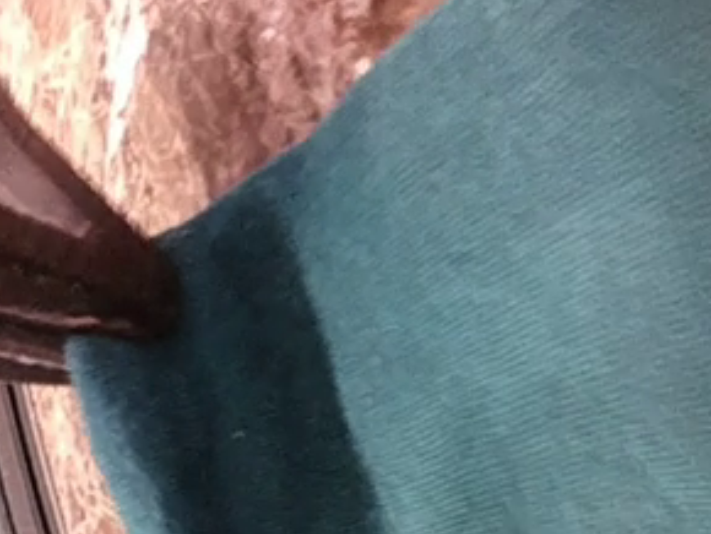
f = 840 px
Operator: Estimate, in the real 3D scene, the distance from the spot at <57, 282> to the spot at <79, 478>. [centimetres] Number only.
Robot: 10.4
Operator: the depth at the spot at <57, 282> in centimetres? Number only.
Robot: 9.2
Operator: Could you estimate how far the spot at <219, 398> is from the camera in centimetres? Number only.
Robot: 10.9
